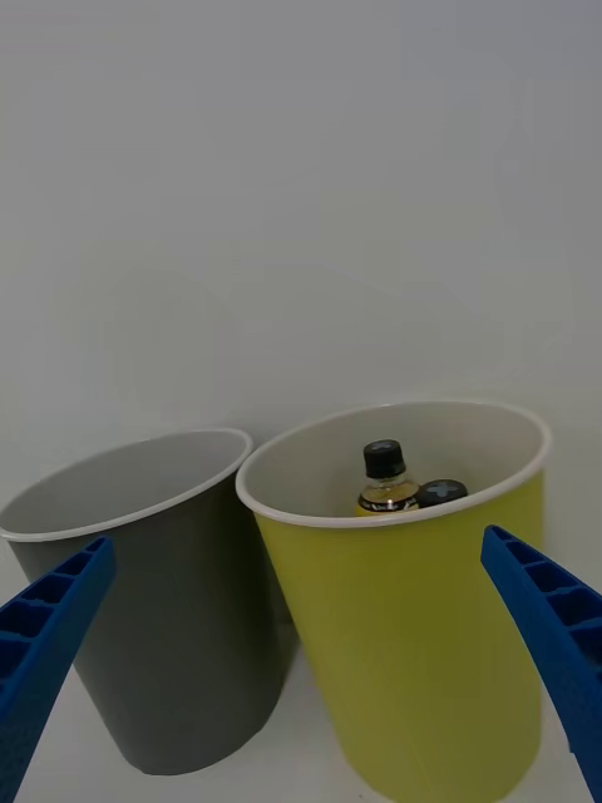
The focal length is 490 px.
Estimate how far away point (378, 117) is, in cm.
36.3
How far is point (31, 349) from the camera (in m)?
0.540
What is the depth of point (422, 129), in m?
0.352
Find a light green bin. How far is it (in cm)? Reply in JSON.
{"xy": [415, 653], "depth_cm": 27.4}
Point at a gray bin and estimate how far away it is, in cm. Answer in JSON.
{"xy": [163, 653], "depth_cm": 35.2}
